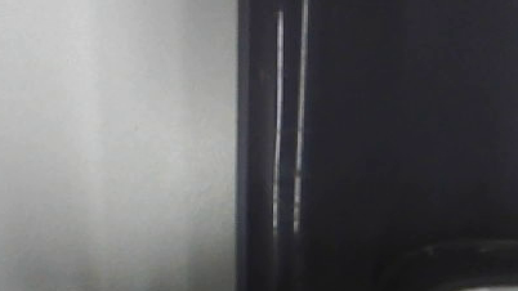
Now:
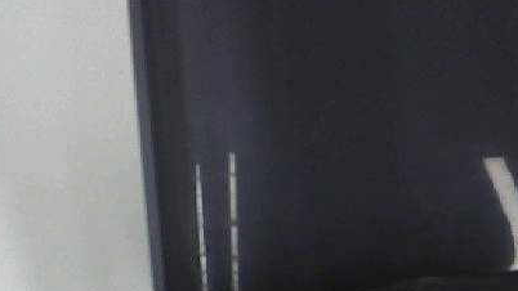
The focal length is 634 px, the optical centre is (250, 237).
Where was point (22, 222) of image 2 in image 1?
out of view
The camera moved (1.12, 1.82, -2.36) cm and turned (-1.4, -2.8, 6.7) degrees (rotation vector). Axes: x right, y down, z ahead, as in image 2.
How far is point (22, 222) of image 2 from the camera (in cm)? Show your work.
In image 1: out of view, so can't triangulate
Depth by eye ≈ 17.7 cm
